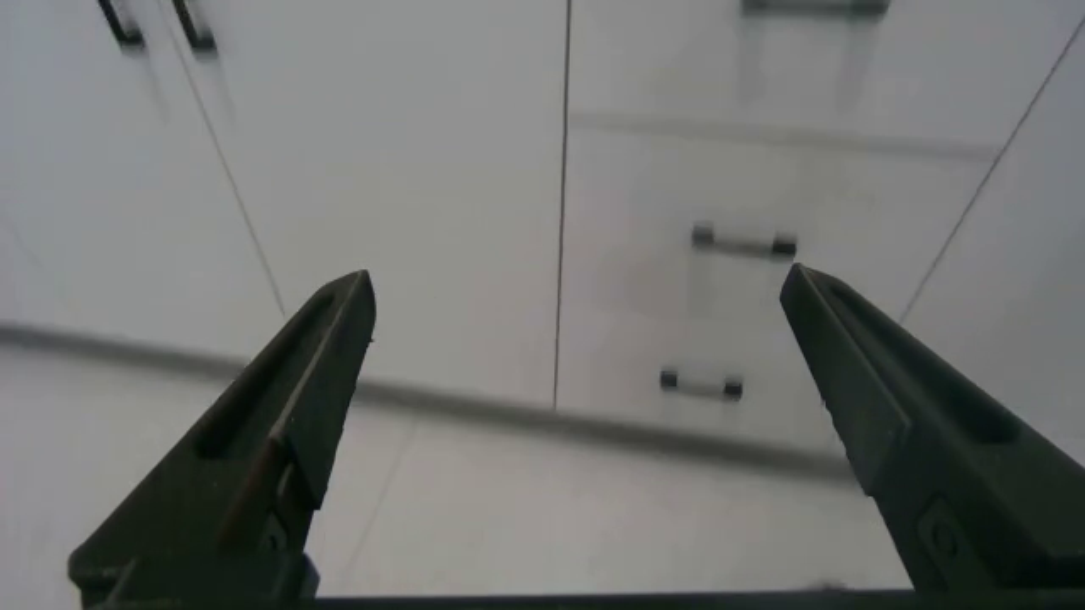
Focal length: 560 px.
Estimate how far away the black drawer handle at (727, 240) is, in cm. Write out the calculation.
Actual size ≈ 10.2 cm
Endpoints: (691, 236), (795, 249)
Size in pixels = sqrt((795 - 691)^2 + (249 - 236)^2) = 105 px
Distance = focal length * actual size / size in pixels = 560 * 10.2 / 105 = 54.4 cm
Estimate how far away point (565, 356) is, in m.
0.711
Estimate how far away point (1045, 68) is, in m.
0.410
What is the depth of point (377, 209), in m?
0.605
